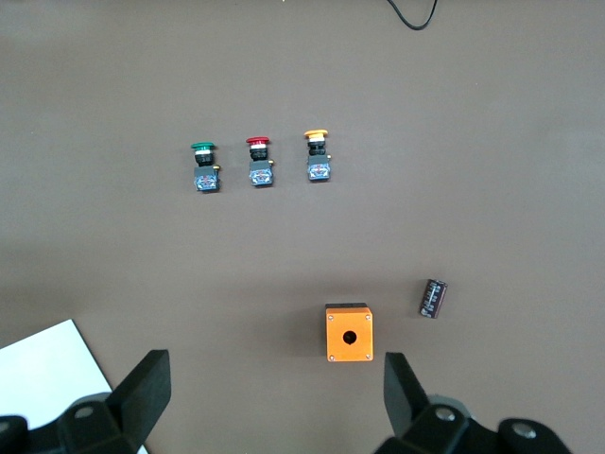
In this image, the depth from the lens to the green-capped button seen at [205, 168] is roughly 0.60 m.
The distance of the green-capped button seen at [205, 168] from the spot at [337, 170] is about 0.22 m.
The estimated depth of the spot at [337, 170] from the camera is 0.62 m.
